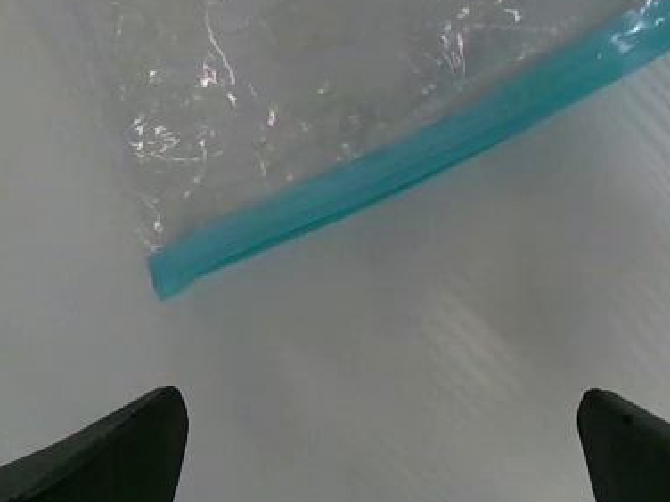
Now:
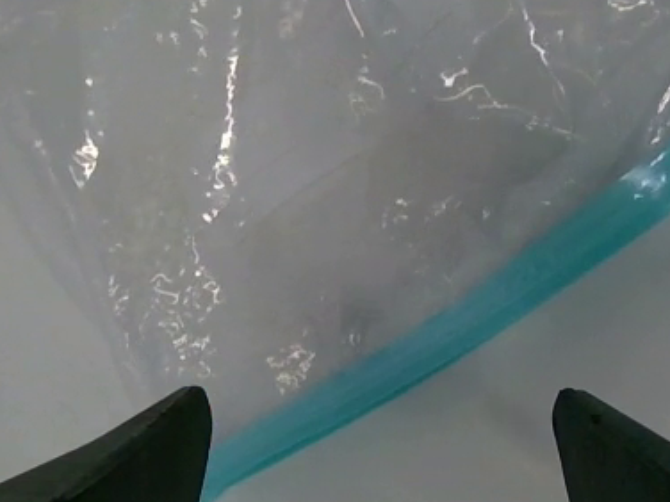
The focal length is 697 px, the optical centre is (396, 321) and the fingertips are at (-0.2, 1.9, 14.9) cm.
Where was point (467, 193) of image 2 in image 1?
[489, 3]
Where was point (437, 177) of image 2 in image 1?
out of view
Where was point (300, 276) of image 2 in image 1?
[308, 69]
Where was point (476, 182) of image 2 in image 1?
out of view
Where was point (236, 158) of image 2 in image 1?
out of view
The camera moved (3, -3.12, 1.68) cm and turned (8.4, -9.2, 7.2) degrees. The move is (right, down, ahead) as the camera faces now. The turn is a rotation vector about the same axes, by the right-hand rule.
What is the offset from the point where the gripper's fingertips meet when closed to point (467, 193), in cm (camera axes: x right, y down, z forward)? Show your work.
In image 1: (489, 3)
Lens distortion: small
Corrected for the turn = (489, 3) rotated by (-8.4, 9.2, -7.2) degrees = (564, 96)
Parallax in x = 564 − 467 = 97 px
Pixels from centre = 564 − 396 = 168 px
Depth = (focal length × move right − pixels from centre × move ahead) / parallax = (697 × 3 − 168 × 1.68) / 97 = (2091 − 282.24) / 97 = 1808.76 / 97 = 18.6 cm
Right of the camera = (x − centre x) × depth / focal length = (467 − 396) × 18.6 / 697 = 1.9 cm
Down from the camera = (y − centre y) × depth / focal length = (193 − 321) × 18.6 / 697 = -3.4 cm
From the fingertips = (right, down, depth) − fingertips = (1.9, -3.4, 18.6) − (-0.2, 1.9, 14.9) = (2.1, -5.3, 3.7) cm
Is that point where the fingertips would close? no
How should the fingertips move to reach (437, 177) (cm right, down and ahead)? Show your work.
In image 1: out of view, so can't triangulate
Depth ≈ 19.1 cm
Right of the camera = (x − centre x) × depth / focal length = (437 − 396) × 19.1 / 697 = 1.1 cm
Down from the camera = (y − centre y) × depth / focal length = (177 − 321) × 19.1 / 697 = -3.9 cm
From the fingertips = (right, down, depth) − fingertips = (1.1, -3.9, 19.1) − (-0.2, 1.9, 14.9) = (1.3, -5.8, 4.2) cm
Is that point where the fingertips would close? no
